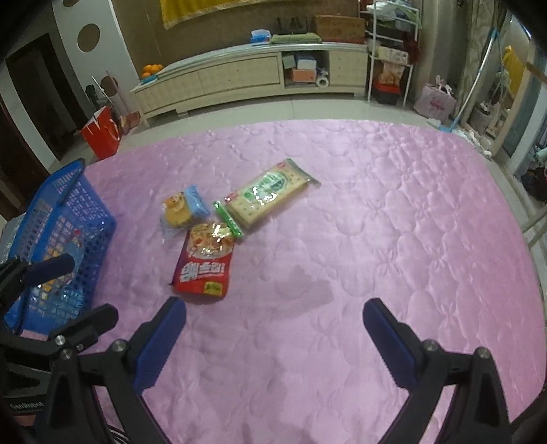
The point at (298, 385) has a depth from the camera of 162 millimeters.
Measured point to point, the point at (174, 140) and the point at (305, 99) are 1232 millimeters apart.
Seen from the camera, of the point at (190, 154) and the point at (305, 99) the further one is the point at (305, 99).
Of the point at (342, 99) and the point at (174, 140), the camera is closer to the point at (174, 140).
